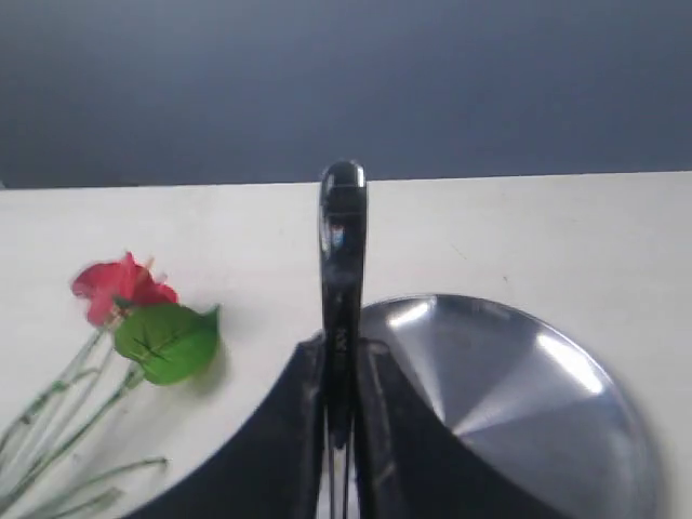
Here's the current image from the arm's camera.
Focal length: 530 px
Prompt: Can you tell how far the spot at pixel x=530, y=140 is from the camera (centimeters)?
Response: 88.0 centimeters

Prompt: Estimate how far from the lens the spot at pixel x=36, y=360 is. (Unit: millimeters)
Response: 467 millimeters

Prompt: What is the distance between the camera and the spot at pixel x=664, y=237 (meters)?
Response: 0.539 meters

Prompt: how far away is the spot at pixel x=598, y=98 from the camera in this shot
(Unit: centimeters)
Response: 81.9 centimeters

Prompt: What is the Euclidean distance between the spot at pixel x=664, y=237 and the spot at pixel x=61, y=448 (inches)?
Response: 22.4 inches

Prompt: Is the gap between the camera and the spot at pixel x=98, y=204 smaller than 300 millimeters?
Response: no

